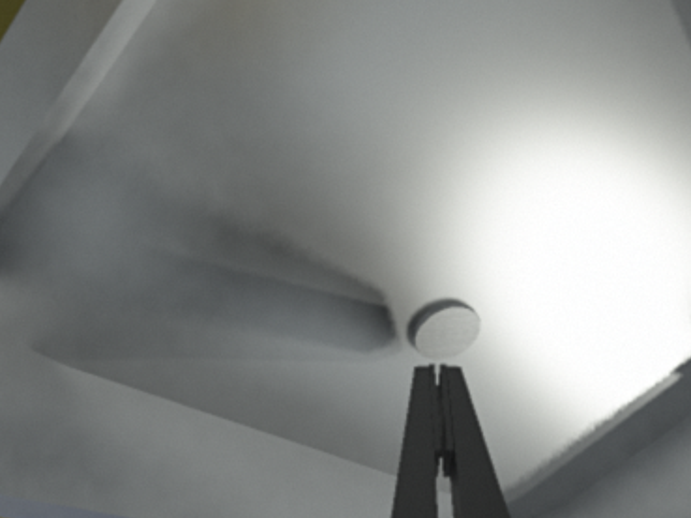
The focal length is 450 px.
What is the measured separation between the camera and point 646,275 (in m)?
0.128

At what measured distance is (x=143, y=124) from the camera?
82 mm

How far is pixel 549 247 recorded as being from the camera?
0.115 metres

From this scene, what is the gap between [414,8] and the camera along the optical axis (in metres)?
0.079

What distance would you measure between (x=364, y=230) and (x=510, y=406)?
92 millimetres

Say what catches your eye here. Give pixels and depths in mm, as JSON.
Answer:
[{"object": "coin", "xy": [446, 331], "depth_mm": 122}, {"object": "tray", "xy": [386, 184], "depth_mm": 97}]

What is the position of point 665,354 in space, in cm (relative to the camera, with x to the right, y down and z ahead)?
(11.6, 3.5, 15.3)

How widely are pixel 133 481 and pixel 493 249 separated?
0.314 feet

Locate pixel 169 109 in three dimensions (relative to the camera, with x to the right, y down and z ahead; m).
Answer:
(-0.030, -0.026, 0.082)

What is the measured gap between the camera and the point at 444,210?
4.05 inches

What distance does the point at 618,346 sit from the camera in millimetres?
145

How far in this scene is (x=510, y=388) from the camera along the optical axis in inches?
5.72

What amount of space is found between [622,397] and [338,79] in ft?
0.520

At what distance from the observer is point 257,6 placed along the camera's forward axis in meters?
0.075
